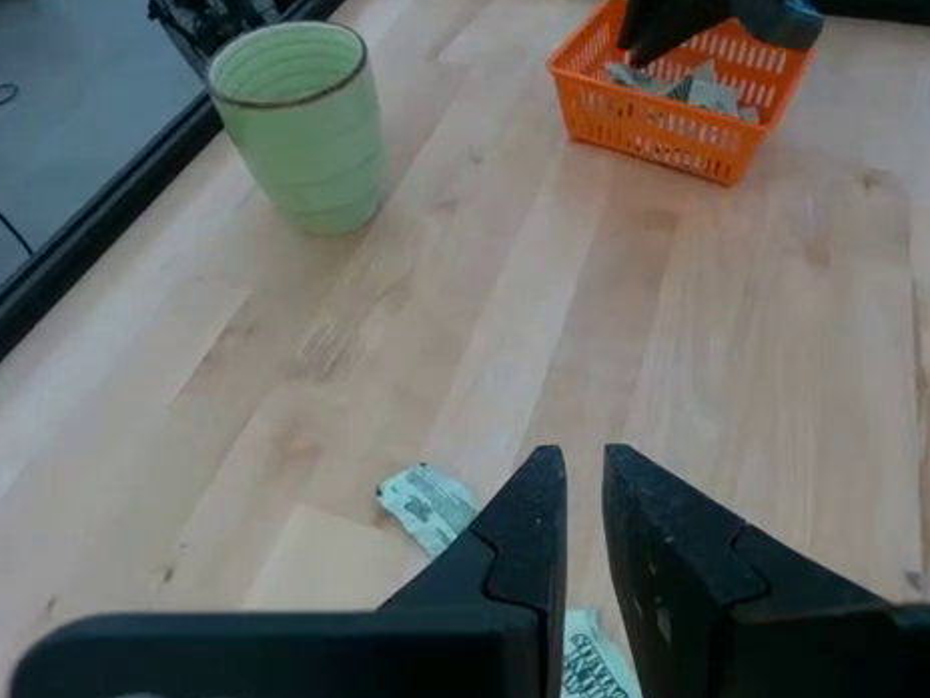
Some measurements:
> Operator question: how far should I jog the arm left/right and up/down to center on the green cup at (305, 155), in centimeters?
12.7 to the left, then 3.6 up
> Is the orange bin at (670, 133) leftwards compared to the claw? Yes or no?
no
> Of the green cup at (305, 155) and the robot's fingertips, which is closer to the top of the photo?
the green cup at (305, 155)
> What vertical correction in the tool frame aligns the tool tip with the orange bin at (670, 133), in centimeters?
4.6 up
